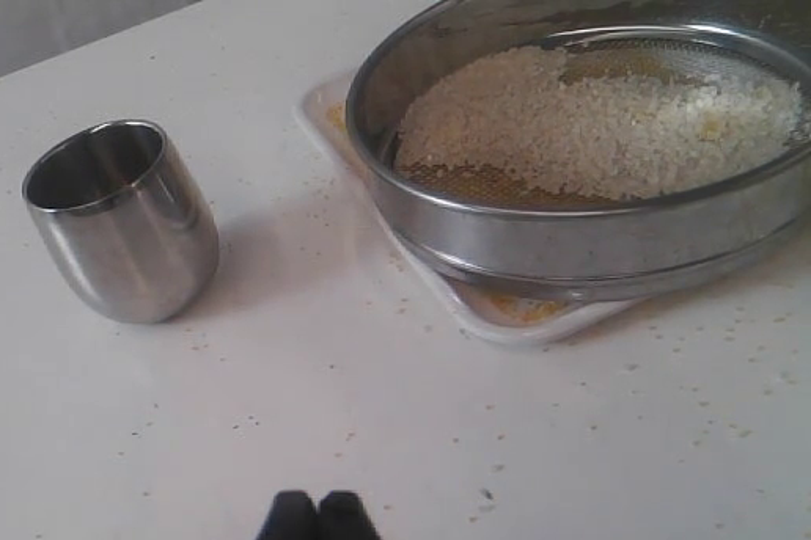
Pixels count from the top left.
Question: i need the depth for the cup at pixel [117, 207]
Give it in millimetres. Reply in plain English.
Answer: The z-distance from the camera to the cup at pixel [117, 207] is 318 millimeters.

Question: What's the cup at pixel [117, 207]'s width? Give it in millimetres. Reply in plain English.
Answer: A gripper closing on the cup at pixel [117, 207] needs an opening of about 70 millimeters.

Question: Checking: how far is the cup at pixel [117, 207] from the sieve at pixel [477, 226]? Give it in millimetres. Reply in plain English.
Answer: The segment joining the cup at pixel [117, 207] and the sieve at pixel [477, 226] has a length of 145 millimeters.

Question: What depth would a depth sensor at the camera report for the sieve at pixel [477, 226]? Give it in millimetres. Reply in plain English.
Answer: The range from the camera to the sieve at pixel [477, 226] is 280 millimeters.

